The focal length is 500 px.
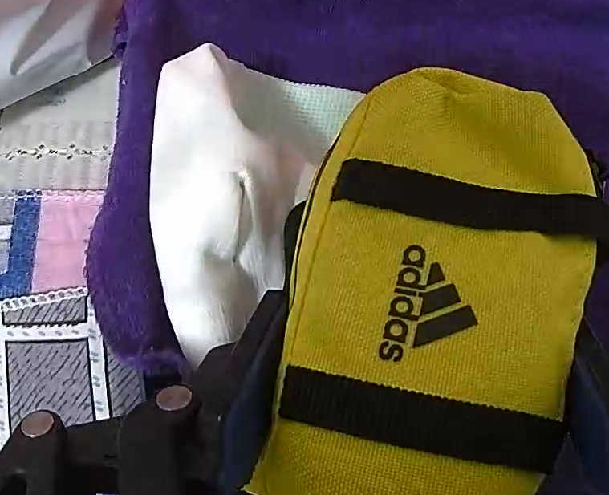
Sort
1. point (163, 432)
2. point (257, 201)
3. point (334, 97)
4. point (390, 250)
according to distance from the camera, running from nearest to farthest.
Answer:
point (163, 432), point (390, 250), point (257, 201), point (334, 97)

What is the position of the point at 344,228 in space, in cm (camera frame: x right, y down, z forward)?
(0.8, -0.4, 10.0)

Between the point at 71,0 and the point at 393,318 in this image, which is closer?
the point at 393,318

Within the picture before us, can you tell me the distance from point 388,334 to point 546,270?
0.113 ft

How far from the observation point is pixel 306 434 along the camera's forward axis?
93 mm

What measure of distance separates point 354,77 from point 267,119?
0.055 m

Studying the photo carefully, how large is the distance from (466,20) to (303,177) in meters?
0.108

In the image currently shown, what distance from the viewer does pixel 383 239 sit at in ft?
0.320

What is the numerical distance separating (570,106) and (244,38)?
0.143 metres

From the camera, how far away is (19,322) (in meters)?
0.155

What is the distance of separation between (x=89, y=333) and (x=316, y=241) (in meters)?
0.098

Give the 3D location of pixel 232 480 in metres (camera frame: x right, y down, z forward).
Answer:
(-0.014, 0.039, 0.077)

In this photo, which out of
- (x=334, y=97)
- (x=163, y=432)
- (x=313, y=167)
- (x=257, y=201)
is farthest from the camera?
(x=334, y=97)

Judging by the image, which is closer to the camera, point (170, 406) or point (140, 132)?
point (170, 406)

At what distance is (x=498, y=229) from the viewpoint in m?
0.094

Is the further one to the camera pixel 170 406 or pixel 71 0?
pixel 71 0

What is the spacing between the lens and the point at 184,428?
0.078 meters

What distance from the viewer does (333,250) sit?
99 millimetres

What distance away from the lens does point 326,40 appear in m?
0.178

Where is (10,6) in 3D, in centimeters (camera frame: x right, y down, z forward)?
(-10.6, -7.4, 13.2)

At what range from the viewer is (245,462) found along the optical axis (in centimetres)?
8.4

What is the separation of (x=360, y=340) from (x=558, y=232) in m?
0.046

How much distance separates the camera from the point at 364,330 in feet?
0.310
